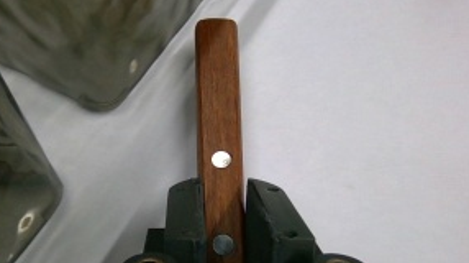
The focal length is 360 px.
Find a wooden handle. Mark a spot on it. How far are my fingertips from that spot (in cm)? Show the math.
Where the fingertips would meet: pixel (222, 210), depth ≈ 11.4 cm
Wooden handle: pixel (218, 145), depth ≈ 10.4 cm
Forward = object depth - fingertip depth = 10.4 - 11.4 = -1.0 cm
Right of the fingertips ≈ -0.2 cm
Down from the fingertips ≈ -2.0 cm
Total distance = √(forward² + right² + down²) = √((-1.0)² + (-0.2)² + (-2.0)²) = 2.2 cm
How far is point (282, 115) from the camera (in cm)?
14.2
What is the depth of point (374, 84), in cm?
15.2
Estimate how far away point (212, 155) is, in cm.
10.2
